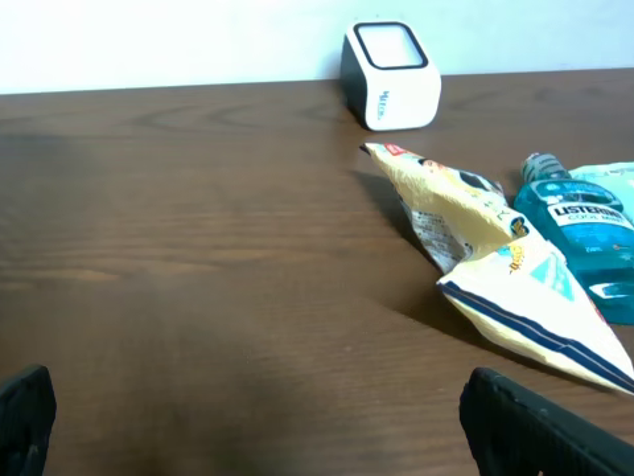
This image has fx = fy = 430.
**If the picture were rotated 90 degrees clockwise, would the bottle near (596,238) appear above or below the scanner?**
below

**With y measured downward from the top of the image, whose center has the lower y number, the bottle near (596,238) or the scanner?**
the scanner

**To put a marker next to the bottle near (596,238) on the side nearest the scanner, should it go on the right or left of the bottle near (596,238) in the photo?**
left

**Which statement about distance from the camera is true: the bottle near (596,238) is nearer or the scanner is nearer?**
the bottle is nearer

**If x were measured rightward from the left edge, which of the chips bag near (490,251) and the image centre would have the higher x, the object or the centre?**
the object

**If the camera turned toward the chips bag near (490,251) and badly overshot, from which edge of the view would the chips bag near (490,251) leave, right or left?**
left

